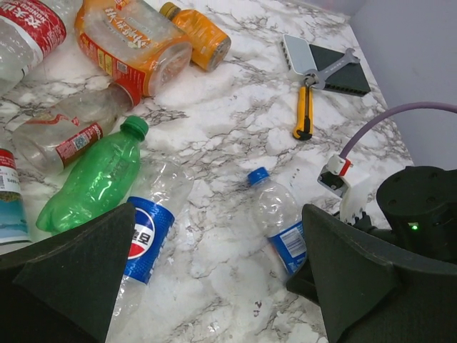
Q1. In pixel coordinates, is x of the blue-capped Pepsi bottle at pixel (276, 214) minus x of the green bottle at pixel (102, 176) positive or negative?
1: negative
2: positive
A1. 2: positive

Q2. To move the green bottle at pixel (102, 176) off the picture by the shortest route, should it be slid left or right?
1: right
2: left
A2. 2: left

